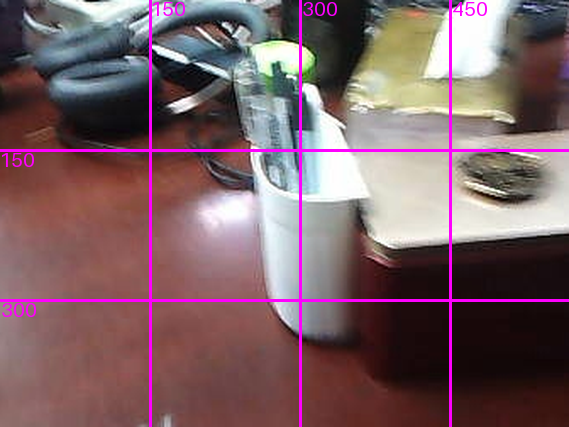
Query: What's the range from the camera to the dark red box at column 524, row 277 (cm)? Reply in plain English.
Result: The distance from the camera to the dark red box at column 524, row 277 is 40.0cm.
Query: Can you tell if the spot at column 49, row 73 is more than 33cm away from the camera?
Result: Yes.
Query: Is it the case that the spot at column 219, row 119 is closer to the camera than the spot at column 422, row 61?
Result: No.
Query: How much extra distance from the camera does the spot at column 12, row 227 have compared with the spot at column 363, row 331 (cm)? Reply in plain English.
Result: Along the optical axis, the spot at column 12, row 227 is offset behind the spot at column 363, row 331 by 12.1cm.
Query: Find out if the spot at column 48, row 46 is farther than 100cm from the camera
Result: No.
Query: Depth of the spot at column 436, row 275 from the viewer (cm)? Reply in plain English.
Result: Looking through the camera, the spot at column 436, row 275 is about 39.3cm away.
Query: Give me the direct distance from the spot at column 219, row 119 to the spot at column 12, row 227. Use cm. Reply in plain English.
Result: The Euclidean distance from the spot at column 219, row 119 to the spot at column 12, row 227 measures 21.4cm.
